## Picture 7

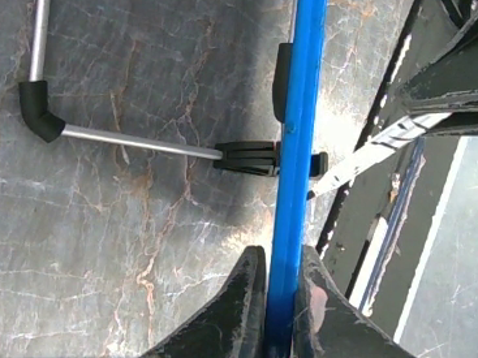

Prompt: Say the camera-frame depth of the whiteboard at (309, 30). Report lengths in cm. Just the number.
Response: 10.6

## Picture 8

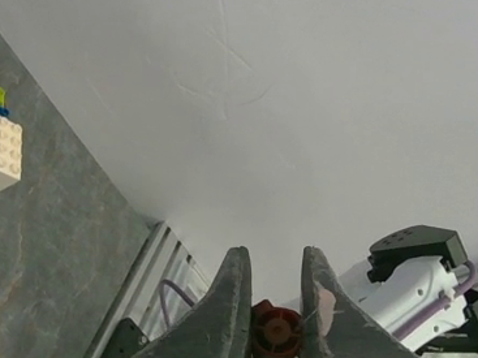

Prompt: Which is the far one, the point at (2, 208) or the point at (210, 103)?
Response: point at (210, 103)

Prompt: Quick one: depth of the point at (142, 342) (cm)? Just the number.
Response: 72.8

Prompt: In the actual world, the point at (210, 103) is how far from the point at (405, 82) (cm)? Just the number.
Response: 26.5

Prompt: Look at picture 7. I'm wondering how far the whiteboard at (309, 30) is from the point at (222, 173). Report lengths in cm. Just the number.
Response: 20.4

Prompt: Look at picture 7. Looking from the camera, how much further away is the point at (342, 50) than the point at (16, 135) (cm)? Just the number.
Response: 13.3

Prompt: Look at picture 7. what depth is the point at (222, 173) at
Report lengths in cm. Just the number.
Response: 30.7

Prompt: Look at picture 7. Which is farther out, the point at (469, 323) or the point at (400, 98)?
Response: point at (469, 323)

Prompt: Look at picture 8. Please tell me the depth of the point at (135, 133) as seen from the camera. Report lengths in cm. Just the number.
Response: 82.4

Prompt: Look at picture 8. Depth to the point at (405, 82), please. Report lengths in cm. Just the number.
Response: 72.4

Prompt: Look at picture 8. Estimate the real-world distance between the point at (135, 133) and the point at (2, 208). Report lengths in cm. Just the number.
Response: 24.2

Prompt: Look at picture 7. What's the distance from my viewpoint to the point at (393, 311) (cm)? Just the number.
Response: 42.8

